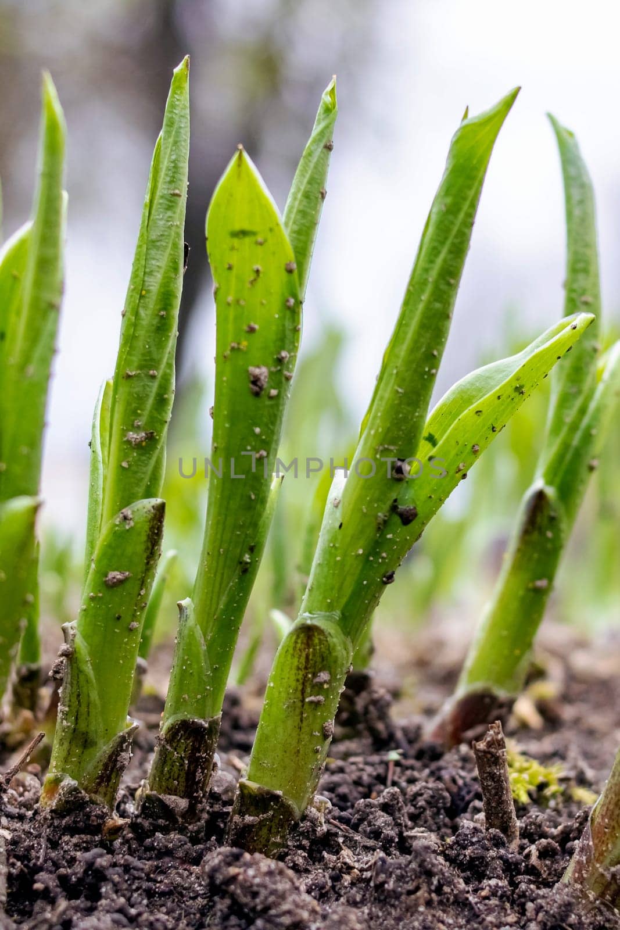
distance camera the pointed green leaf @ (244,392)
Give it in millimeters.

~178 millimeters.

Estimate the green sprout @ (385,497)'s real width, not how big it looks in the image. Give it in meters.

~0.019 meters.

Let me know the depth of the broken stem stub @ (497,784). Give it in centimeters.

~19.1 centimeters.

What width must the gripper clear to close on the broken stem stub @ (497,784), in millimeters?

~6 millimeters.

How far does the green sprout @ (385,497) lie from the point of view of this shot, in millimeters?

~181 millimeters.

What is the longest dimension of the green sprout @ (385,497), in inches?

~5.5 inches.

